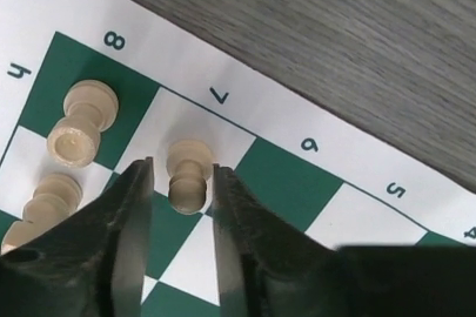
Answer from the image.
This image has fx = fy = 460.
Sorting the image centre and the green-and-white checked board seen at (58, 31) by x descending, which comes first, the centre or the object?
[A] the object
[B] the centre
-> [B]
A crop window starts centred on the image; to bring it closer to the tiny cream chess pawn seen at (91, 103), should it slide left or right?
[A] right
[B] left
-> [B]
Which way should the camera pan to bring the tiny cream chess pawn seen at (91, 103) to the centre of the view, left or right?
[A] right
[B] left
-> [B]
